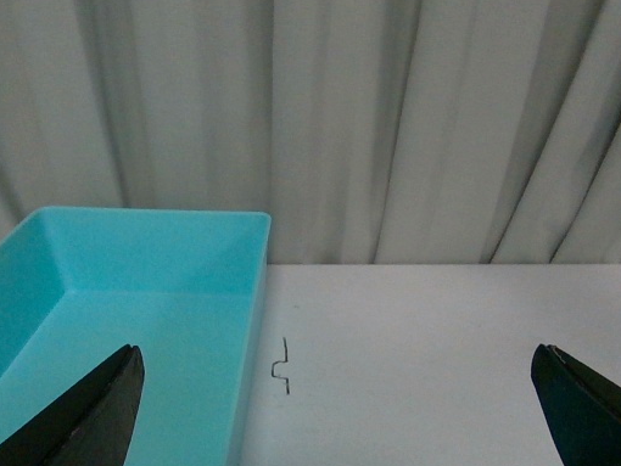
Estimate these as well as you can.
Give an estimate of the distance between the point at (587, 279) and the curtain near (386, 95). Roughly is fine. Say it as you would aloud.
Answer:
thirty-three centimetres
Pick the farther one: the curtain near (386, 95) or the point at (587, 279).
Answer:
the point at (587, 279)
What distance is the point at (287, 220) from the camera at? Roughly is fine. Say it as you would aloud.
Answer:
fifty-six centimetres
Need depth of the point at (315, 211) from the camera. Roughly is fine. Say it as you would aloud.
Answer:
fifty-six centimetres
